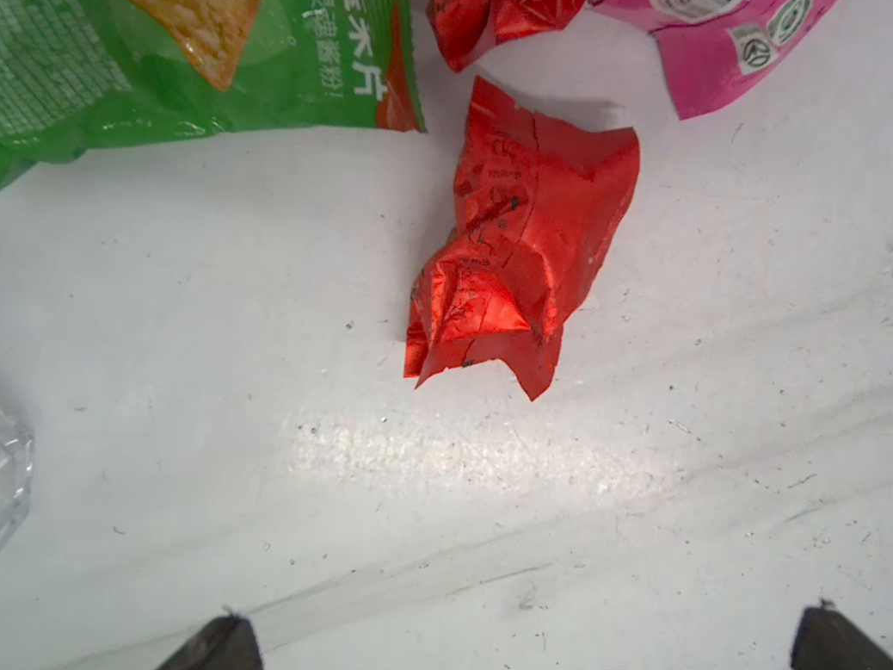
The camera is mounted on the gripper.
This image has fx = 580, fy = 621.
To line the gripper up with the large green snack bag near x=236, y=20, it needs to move 6 centimetres left.
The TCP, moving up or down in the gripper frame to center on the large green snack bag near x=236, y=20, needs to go 8 centimetres up.
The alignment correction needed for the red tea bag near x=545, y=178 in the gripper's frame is 1 centimetre right and 5 centimetres up.
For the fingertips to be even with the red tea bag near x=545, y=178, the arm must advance 9 centimetres.
